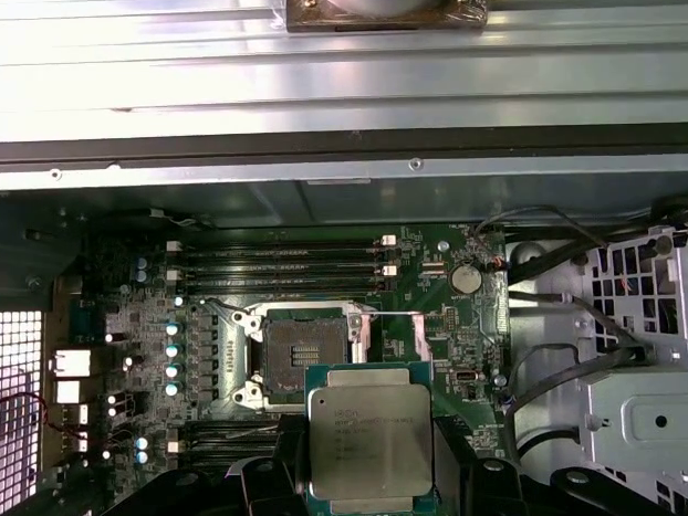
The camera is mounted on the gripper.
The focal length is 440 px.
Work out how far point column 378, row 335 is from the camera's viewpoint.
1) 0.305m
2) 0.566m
1
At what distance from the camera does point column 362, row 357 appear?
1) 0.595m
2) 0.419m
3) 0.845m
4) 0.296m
4
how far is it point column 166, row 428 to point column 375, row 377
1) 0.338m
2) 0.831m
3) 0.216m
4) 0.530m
3
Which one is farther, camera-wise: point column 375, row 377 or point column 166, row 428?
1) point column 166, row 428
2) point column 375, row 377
1
